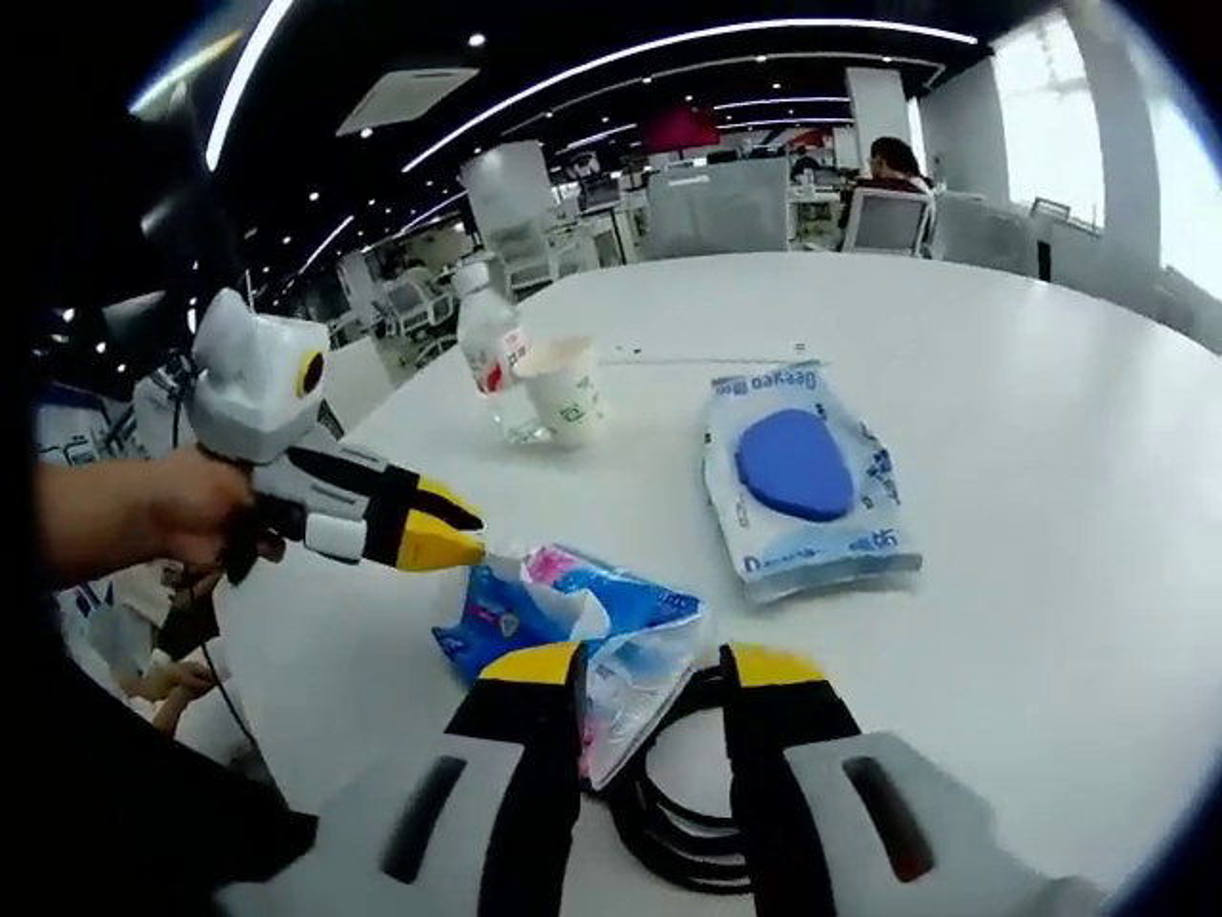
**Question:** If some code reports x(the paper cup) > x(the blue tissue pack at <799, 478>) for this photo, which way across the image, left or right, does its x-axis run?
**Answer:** left

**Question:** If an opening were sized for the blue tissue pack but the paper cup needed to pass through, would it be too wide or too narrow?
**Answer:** too wide

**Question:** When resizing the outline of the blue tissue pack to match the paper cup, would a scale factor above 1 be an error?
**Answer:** yes

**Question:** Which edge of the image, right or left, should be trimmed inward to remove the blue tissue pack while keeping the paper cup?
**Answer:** right

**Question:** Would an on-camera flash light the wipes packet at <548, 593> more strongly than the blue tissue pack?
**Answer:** yes

